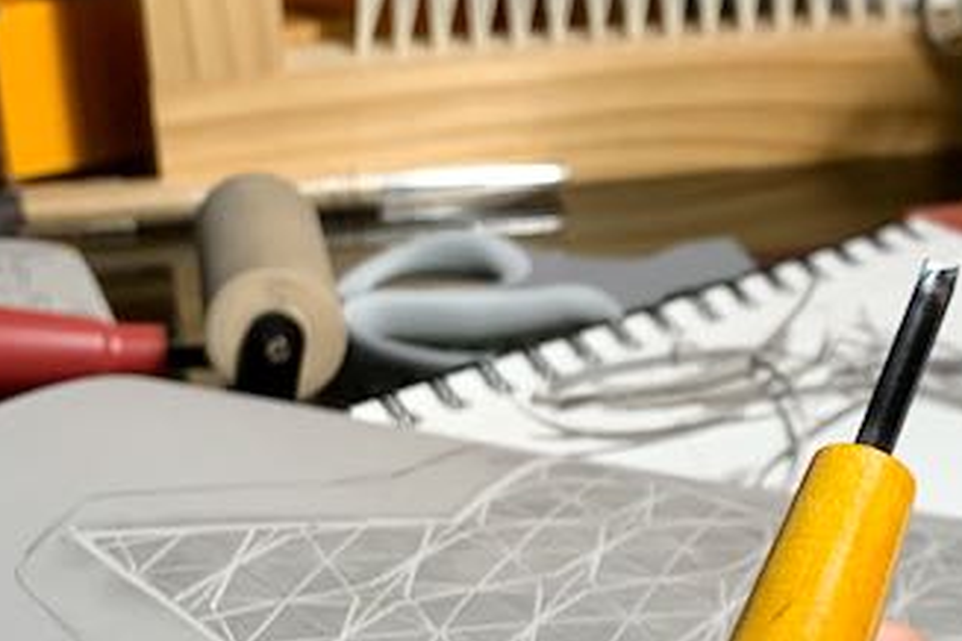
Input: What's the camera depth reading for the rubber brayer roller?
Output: about 751 millimeters
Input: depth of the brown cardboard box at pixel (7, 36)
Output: about 858 millimeters
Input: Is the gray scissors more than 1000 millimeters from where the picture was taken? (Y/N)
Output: N
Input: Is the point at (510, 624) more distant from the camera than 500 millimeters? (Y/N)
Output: Y
